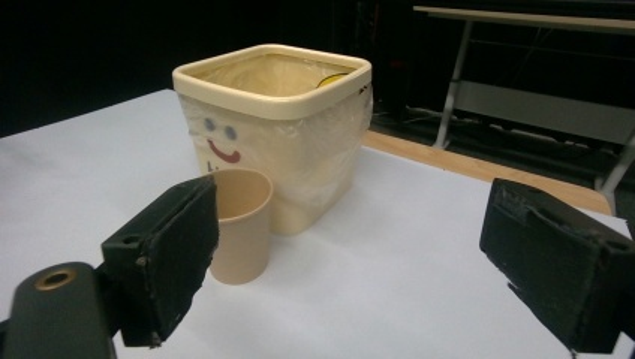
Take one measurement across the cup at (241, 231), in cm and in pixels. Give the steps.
True size ≈ 10.0 cm
Edges: (240, 283), (243, 170)
Apparent size = √((243 - 240)² + (283 - 170)²) = 113 px
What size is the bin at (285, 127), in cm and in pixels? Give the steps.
True size ≈ 17.2 cm
Edges: (192, 139), (361, 139)
Apparent size = 361 - 192 = 169 px
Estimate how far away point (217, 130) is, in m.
0.302
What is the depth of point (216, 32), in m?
1.230
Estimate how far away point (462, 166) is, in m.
0.494
